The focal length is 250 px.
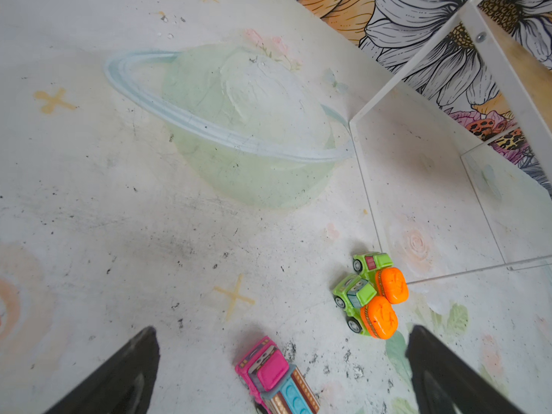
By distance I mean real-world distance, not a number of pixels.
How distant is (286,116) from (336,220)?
12.5 centimetres

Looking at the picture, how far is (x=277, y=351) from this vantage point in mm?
170

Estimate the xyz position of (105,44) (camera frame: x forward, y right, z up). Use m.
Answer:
(0.219, -0.145, 0.130)

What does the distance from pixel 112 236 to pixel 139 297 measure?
0.042 m

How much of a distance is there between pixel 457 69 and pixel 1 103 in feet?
2.072

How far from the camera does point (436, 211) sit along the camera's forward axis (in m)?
0.365

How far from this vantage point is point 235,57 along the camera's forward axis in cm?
28.5

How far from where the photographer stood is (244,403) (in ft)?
0.575

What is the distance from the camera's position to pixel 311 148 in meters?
0.290

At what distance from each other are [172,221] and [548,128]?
269 millimetres

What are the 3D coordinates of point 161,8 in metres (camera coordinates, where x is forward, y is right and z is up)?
(0.261, -0.117, 0.192)

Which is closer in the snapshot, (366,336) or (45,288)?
(45,288)

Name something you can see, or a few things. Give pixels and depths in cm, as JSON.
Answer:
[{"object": "pink-and-teal car", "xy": [276, 384], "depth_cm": 15.9}, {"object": "counter", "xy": [88, 215], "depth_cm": 17.1}]

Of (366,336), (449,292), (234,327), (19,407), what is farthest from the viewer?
(449,292)

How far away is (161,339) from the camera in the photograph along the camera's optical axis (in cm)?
16.6

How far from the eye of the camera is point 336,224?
267 millimetres

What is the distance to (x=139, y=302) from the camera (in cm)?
16.8

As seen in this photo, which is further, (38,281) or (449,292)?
(449,292)
